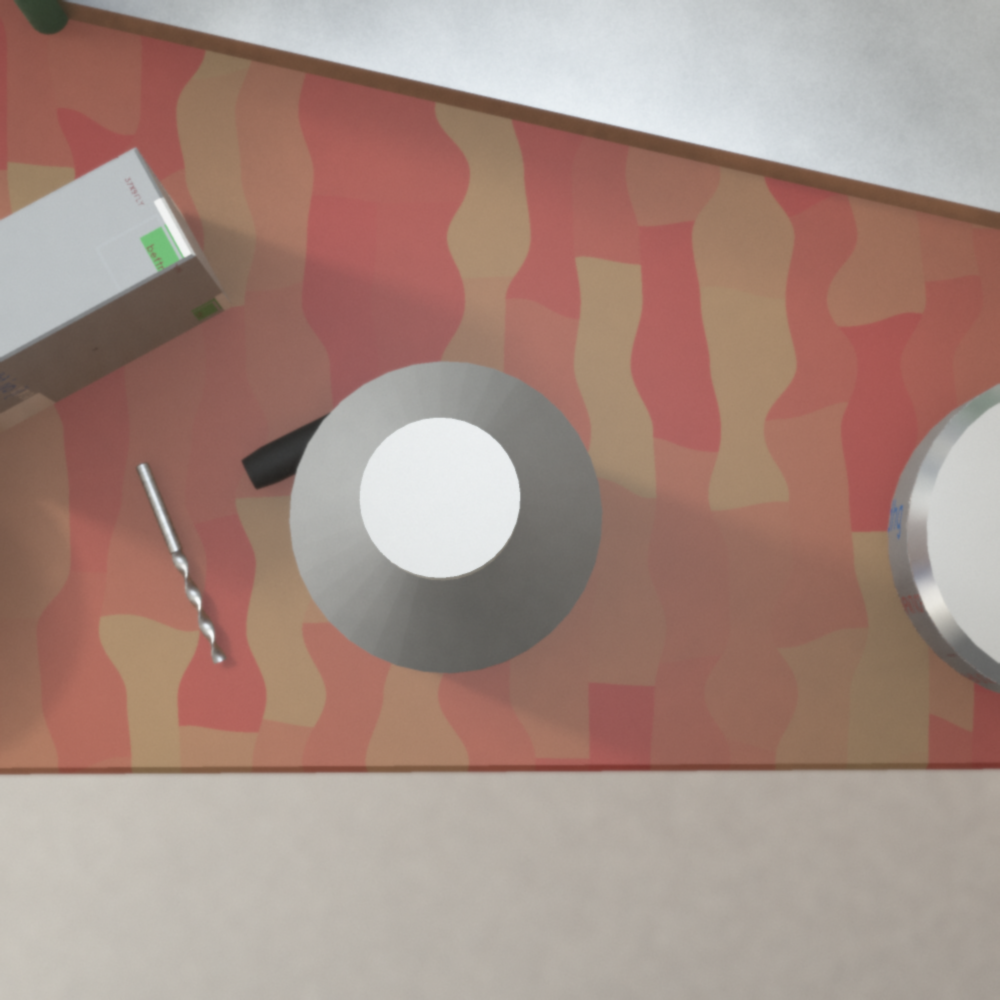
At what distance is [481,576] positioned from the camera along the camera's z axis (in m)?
0.412

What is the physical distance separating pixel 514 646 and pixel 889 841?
89.0 centimetres

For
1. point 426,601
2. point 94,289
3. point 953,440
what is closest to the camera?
point 426,601

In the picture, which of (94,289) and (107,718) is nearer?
(94,289)

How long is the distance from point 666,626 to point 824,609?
0.042 meters

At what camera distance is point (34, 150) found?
0.565m

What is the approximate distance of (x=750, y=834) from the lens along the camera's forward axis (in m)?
1.276

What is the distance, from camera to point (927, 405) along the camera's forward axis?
56.0 cm

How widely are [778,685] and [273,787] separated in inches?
30.10

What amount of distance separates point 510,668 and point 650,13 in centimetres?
17.6

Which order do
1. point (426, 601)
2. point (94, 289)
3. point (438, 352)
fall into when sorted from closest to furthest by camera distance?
point (426, 601) < point (94, 289) < point (438, 352)

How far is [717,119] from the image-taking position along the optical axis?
548 millimetres

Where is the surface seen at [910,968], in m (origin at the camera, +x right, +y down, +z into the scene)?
(0.249, 0.284, 1.270)

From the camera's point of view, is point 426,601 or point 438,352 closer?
point 426,601

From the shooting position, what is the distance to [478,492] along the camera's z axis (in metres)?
0.391

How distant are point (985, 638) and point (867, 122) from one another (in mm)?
138

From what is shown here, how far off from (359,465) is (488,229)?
16.1 cm

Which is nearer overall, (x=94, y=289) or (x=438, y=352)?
(x=94, y=289)

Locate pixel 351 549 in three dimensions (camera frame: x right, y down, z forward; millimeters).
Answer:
(-30, 10, 420)

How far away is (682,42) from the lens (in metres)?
0.550

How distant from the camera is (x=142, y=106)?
56.6cm

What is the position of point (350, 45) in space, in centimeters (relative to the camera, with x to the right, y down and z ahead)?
(-3.9, -11.9, 54.9)

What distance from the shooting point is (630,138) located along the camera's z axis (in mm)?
557
